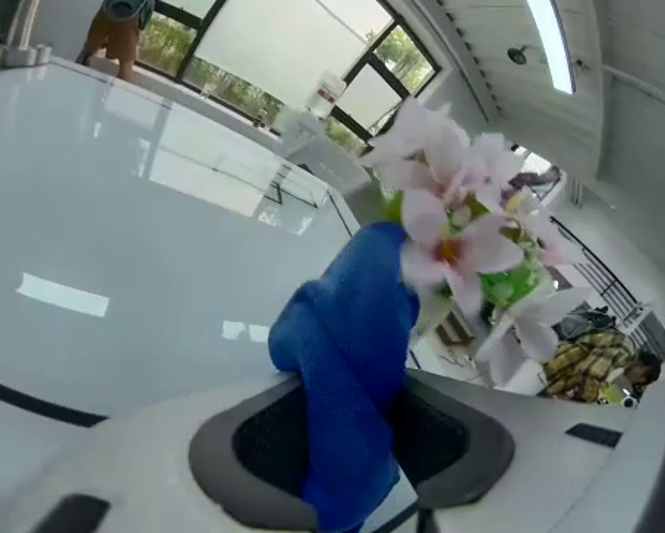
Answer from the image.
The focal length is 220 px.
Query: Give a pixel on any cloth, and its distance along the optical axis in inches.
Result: (347,359), 3.3 inches
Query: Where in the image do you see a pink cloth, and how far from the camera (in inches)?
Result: pink cloth not visible
